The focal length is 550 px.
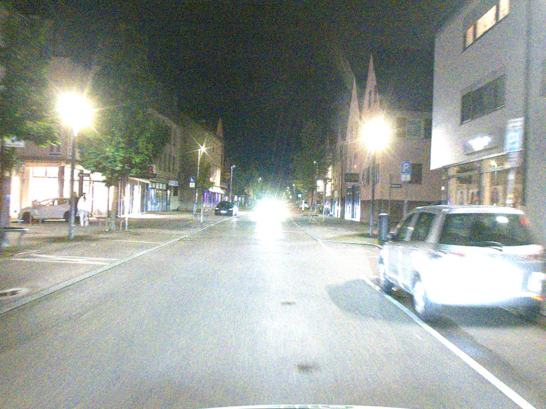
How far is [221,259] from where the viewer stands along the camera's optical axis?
15330 mm

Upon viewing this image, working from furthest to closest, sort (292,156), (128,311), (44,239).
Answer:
1. (292,156)
2. (44,239)
3. (128,311)

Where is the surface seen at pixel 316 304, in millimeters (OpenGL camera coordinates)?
(674, -1480, -8507)

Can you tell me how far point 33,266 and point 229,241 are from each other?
10868mm

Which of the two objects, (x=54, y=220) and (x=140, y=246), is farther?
(x=54, y=220)

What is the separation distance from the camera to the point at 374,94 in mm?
40423

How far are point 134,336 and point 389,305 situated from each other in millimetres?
3926

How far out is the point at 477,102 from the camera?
22.9m

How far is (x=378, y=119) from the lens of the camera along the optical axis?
126ft

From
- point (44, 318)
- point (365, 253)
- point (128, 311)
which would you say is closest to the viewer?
point (44, 318)

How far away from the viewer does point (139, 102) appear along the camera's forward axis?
24471mm

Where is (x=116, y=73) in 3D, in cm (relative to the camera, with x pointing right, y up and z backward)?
(-704, 560, -2485)

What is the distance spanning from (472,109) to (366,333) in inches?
633

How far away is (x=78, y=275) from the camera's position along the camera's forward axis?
11126 millimetres

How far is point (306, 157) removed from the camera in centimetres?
4021

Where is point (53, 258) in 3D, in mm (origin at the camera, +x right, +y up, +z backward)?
(-5432, -1276, -13703)

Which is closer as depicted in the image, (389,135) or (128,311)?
(128,311)

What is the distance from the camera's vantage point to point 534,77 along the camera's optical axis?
1594 centimetres

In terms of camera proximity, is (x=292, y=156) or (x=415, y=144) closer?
(x=415, y=144)

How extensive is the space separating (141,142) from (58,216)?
11467mm

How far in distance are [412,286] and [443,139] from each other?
17366mm

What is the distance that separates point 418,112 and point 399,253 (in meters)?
29.1

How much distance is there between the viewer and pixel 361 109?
4571 cm
